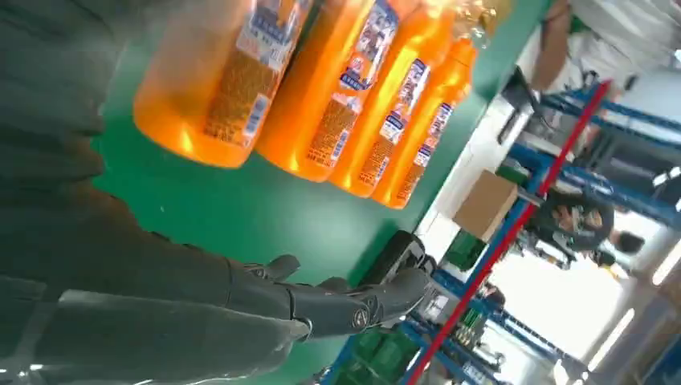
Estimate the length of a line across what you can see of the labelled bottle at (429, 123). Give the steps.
Real size ≈ 27.0 cm
Edge pixels: (388, 206), (471, 41)
Size in the image = √((471 - 388)² + (206 - 41)²) = 185 px
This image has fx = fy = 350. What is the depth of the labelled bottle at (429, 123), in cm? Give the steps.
Distance from the camera = focal length · real size / size in the image = 350 · 27.0 / 185 = 51.1 cm
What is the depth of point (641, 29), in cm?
90.0
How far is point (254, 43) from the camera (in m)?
0.223
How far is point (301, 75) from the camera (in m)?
0.311
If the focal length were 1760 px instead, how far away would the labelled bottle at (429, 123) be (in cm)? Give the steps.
Distance from the camera = focal length · real size / size in the image = 1760 · 27.0 / 185 = 256.9 cm
